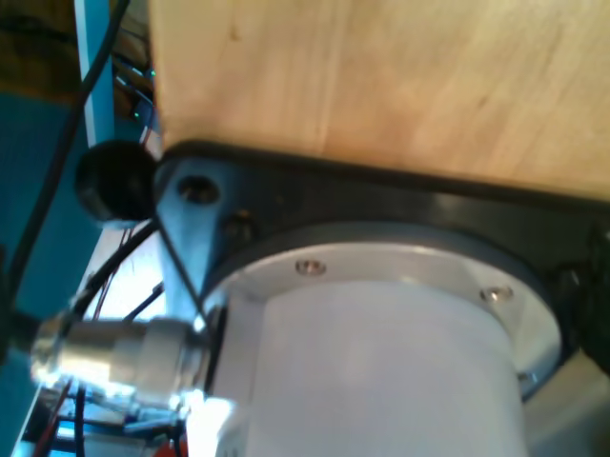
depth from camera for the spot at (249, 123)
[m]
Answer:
0.148
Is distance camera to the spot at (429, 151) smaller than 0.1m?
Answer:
No.
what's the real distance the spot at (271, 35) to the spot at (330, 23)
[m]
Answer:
0.013
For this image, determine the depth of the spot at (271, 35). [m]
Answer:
0.129
